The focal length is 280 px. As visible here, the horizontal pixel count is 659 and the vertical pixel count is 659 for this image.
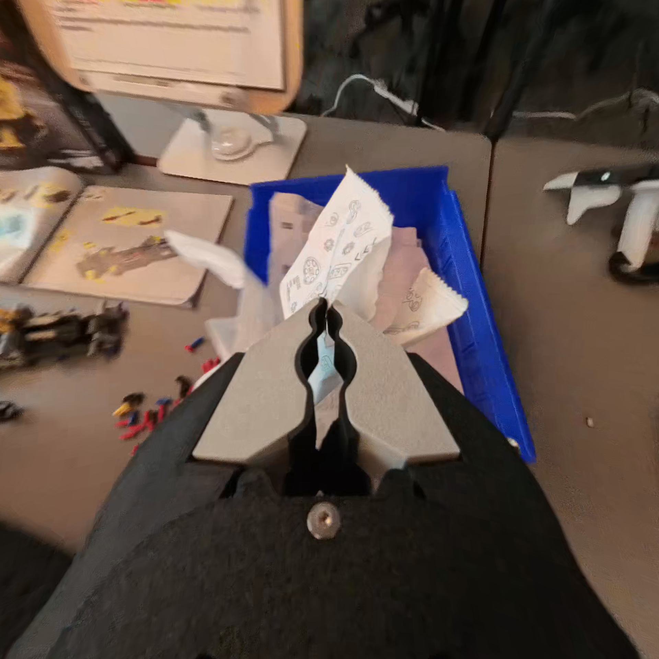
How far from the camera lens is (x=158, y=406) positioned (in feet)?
1.04

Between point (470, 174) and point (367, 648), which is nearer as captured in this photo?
point (367, 648)

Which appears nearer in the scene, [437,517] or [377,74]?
[437,517]

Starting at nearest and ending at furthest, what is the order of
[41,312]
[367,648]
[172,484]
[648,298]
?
[367,648]
[172,484]
[648,298]
[41,312]

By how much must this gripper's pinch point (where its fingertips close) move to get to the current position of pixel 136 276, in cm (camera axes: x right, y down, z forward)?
(-26.7, -5.9, 23.1)

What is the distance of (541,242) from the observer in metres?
0.37

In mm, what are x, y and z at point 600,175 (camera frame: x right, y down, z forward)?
(308, -175, 315)

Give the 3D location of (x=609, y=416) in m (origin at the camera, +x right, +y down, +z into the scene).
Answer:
(0.287, 0.089, 0.283)

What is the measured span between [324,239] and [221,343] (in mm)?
109

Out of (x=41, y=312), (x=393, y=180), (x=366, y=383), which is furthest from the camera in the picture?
(x=41, y=312)

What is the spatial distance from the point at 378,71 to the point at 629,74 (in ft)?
4.52

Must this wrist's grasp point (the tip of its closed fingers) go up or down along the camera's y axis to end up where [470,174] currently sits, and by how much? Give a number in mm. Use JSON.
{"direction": "up", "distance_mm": 220}

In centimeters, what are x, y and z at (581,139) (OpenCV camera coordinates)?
(124.5, -93.8, 136.8)

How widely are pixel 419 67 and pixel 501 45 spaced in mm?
576

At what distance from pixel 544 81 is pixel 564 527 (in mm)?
2259

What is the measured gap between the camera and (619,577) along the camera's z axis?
23.6cm

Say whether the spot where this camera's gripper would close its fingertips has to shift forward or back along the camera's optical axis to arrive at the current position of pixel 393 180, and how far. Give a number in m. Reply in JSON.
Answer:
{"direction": "forward", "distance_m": 0.146}

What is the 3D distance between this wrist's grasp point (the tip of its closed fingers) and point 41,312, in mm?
444

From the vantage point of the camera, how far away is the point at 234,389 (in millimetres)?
81

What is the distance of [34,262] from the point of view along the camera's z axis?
15.69 inches

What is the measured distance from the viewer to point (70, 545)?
27.0cm

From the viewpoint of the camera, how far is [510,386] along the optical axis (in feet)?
0.66

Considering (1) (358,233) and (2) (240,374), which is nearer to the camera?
(2) (240,374)

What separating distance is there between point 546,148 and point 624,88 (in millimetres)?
1921

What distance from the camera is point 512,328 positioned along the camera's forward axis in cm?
32.5

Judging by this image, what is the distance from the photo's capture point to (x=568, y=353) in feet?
1.02

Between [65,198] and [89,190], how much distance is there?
0.121ft
